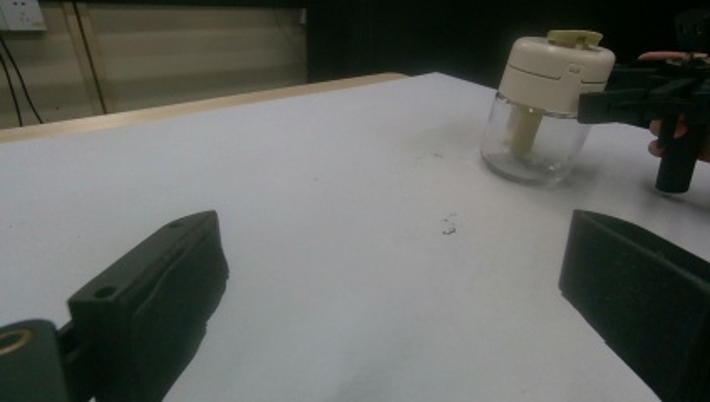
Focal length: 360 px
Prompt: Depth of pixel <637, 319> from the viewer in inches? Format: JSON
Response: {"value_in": 2.7}

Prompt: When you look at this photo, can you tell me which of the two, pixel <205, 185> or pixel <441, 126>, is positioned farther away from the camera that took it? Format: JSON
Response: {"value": "pixel <441, 126>"}

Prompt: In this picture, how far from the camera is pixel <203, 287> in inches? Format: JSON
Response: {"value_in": 3.1}

